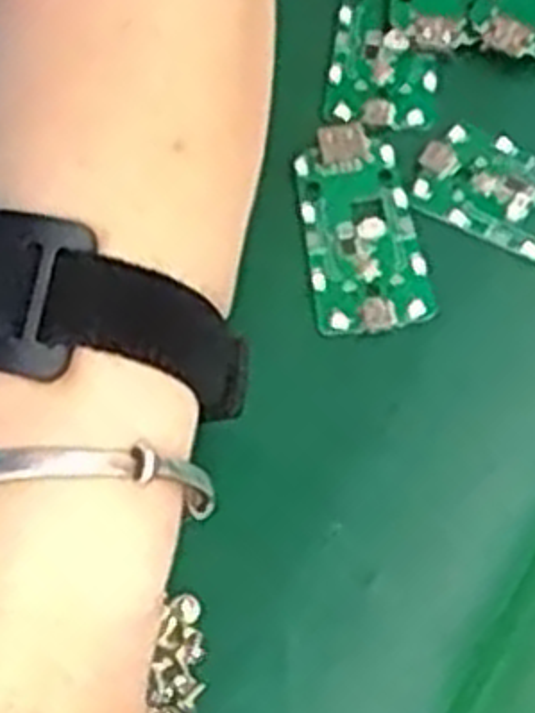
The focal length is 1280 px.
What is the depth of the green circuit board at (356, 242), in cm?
36.4
